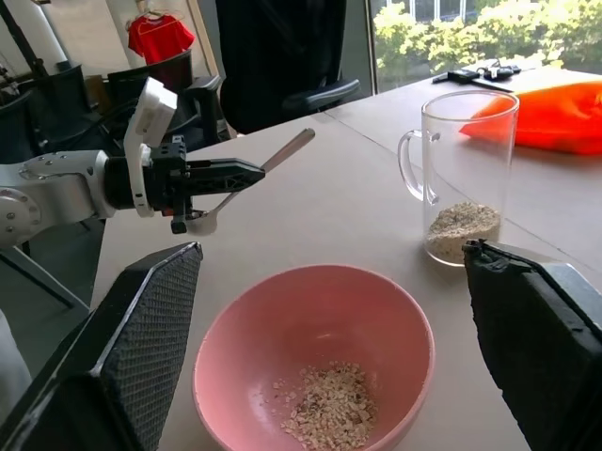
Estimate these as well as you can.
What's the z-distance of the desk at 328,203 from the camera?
~419 millimetres
